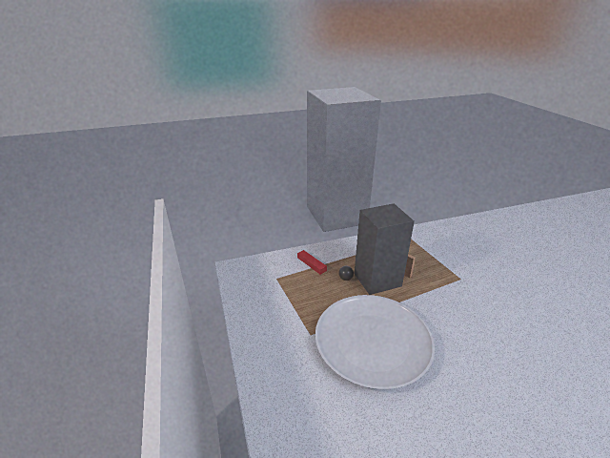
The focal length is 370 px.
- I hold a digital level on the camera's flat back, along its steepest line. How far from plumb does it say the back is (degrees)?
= 33
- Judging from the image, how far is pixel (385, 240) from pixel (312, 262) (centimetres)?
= 24.6
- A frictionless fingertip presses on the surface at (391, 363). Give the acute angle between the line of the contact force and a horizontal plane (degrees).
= 90
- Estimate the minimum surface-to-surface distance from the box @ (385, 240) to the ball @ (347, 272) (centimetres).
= 1.1
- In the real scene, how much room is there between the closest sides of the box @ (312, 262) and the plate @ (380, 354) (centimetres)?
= 12.6
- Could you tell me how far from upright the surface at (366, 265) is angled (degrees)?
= 0
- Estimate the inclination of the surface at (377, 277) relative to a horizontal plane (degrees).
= 90
